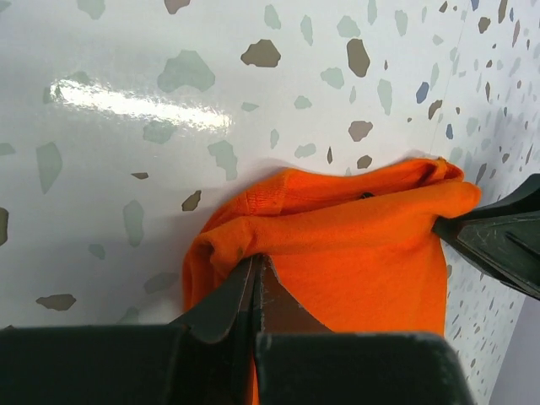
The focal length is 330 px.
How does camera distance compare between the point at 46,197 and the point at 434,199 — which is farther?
the point at 434,199

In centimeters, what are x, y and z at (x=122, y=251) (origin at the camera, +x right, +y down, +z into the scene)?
(-5.7, 1.7, 12.2)

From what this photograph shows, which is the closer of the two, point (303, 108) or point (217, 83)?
point (217, 83)

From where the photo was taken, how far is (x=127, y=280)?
0.13m

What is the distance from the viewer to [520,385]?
0.65 meters

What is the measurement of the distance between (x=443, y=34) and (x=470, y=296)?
316mm

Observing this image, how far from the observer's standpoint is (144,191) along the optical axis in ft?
0.40

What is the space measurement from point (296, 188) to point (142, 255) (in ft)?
0.25

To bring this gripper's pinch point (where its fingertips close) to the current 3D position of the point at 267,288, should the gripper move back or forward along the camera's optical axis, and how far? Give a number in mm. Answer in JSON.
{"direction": "back", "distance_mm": 49}

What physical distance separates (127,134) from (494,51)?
295 mm

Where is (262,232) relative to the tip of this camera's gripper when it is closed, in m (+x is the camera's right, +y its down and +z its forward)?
(0.003, -0.013, -0.008)

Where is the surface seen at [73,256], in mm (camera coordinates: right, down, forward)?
(-69, 17, 112)

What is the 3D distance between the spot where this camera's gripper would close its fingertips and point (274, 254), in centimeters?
1.1

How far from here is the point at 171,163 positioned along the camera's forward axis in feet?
0.41

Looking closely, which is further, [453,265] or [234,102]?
[453,265]

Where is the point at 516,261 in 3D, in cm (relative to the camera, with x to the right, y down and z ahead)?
(17.6, 4.1, 23.7)

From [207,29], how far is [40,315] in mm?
116

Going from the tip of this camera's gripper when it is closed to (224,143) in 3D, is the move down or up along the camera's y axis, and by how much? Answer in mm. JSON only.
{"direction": "up", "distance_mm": 50}

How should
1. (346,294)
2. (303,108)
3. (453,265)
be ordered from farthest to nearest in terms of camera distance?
(453,265)
(346,294)
(303,108)

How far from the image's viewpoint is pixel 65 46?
0.10 meters

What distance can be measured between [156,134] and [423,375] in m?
0.11

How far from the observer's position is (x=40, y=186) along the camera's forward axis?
100 millimetres

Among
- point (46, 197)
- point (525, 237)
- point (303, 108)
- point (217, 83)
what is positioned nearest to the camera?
point (46, 197)

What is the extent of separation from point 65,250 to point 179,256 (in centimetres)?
4.2

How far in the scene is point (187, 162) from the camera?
0.13 meters

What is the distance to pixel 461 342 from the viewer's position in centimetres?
42.7

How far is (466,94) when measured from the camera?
0.834ft
